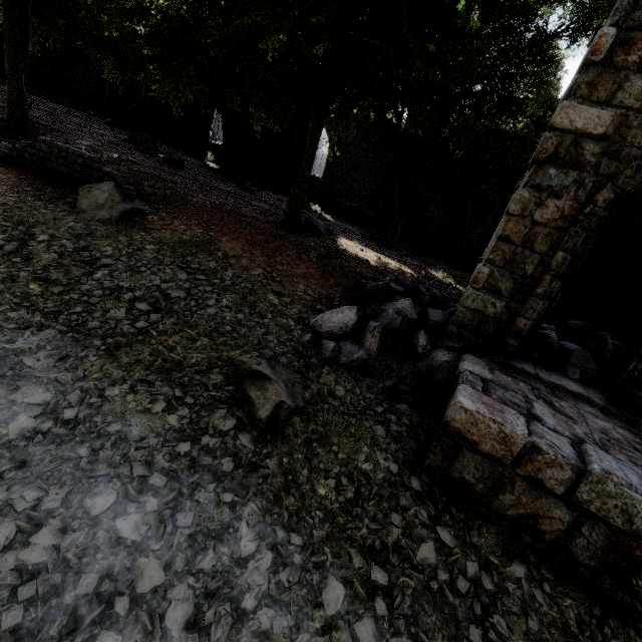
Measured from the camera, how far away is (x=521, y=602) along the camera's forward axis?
348 centimetres

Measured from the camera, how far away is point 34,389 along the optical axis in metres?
3.88

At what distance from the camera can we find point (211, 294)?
20.6ft

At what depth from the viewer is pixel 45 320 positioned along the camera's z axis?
4.75 metres

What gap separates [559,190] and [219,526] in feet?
21.0

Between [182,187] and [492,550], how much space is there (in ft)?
38.4

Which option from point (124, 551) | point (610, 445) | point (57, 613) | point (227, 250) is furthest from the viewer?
point (227, 250)

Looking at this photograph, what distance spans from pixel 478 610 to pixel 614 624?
5.61 feet

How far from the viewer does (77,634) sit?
2459 millimetres

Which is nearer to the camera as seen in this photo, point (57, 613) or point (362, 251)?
point (57, 613)

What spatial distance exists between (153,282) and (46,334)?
1926 mm

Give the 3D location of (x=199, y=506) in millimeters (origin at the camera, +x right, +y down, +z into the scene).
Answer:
(-1281, 1945, 3373)

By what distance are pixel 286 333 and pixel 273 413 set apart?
6.52 ft

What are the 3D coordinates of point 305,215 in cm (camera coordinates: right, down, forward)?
(-73, -495, 1501)

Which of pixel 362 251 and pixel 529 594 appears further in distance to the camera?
pixel 362 251

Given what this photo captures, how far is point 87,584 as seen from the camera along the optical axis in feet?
8.73

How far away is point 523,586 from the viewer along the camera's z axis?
360cm

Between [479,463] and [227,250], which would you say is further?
[227,250]

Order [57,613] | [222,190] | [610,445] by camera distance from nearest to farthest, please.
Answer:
[57,613] < [610,445] < [222,190]

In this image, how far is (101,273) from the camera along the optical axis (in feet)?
19.4

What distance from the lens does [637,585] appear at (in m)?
3.55

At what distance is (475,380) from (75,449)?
512 cm

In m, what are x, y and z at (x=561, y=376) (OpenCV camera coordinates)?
(4.29, 0.99, 5.73)
